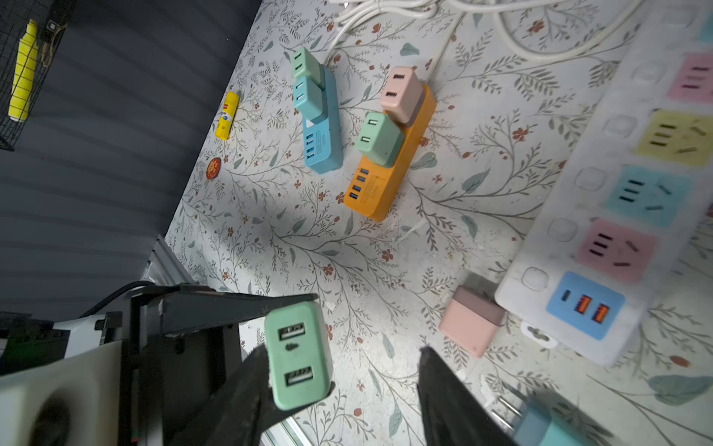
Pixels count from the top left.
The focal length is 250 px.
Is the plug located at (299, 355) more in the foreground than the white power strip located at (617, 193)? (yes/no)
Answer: Yes.
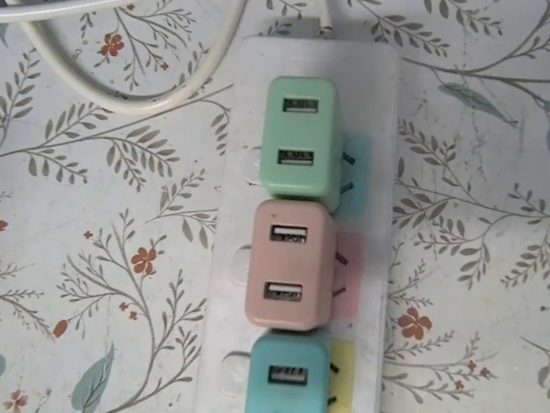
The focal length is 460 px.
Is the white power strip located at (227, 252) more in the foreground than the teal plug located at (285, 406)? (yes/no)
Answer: No.
